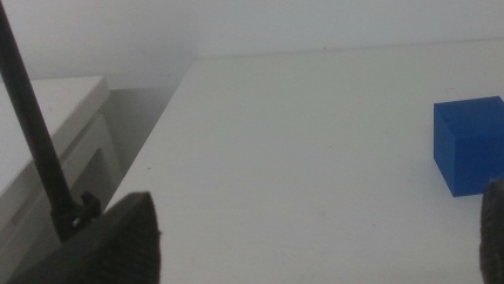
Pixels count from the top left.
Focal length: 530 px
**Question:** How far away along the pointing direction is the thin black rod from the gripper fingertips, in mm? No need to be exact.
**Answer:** 305 millimetres

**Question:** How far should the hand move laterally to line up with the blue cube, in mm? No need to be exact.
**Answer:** 115 millimetres to the right

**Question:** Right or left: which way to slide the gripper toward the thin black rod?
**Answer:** left

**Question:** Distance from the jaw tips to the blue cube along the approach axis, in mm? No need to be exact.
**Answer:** 227 millimetres

